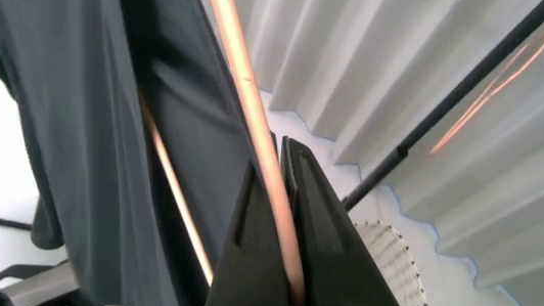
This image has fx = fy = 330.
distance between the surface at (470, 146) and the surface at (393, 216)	0.48 m
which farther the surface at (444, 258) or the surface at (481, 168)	the surface at (444, 258)
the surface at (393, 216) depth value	1.52 m
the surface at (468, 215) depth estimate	1.33 m
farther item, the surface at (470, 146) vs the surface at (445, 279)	the surface at (445, 279)
